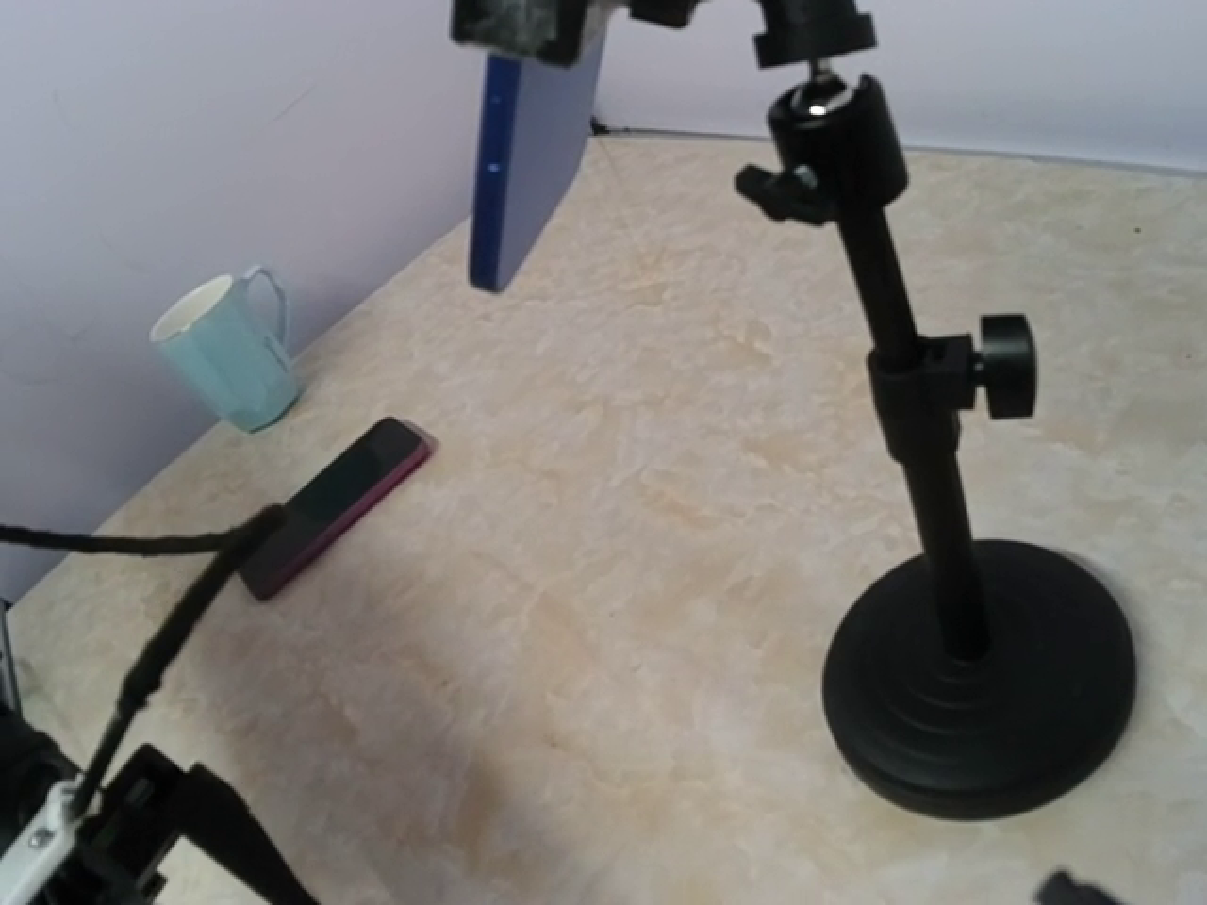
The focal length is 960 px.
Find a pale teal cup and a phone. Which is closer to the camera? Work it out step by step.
Pale teal cup: pixel (212, 338), depth ≈ 69.8 cm
Phone: pixel (391, 447), depth ≈ 62.4 cm
Compare the depths: 62.4 < 69.8
Closer to the camera: phone
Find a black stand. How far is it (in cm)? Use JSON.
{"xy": [977, 683], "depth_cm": 30.9}
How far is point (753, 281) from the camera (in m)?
0.596
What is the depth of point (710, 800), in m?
0.345
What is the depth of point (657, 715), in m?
0.385
